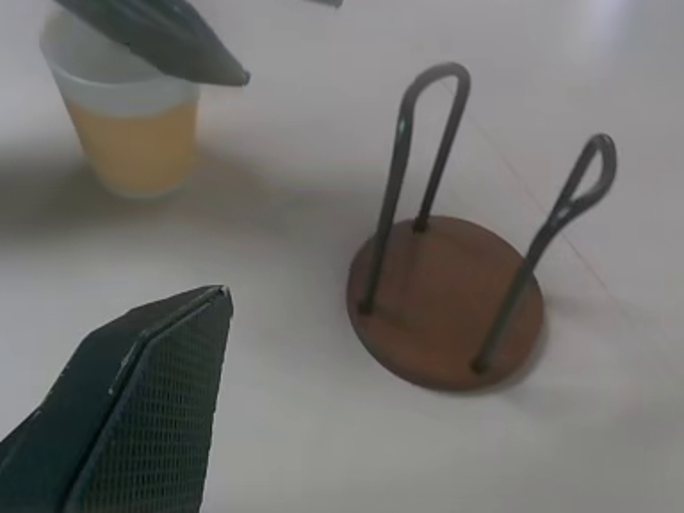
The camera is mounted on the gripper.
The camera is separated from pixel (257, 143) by 42 centimeters.
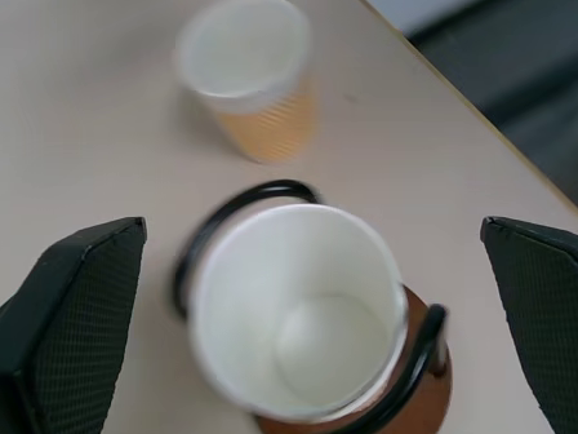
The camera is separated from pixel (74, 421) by 7 centimeters.
